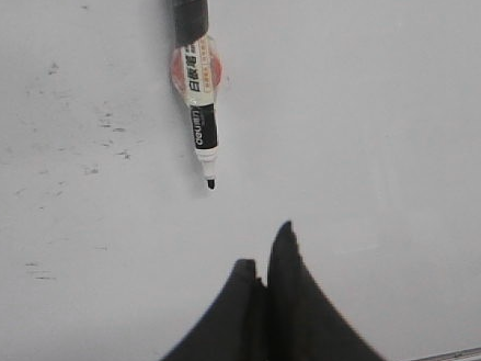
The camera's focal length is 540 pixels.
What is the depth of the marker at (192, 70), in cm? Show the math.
Physical size ~ 2.9 cm
Edges: (171, 72), (221, 69)
Apparent size = sqrt((221 - 171)**2 + (72 - 69)**2) = 50 px
Depth = focal length * physical size / apparent size = 540 * 2.9 / 50 = 31.3 cm
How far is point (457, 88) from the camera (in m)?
0.360
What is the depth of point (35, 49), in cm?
30.9
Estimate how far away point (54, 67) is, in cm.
31.5
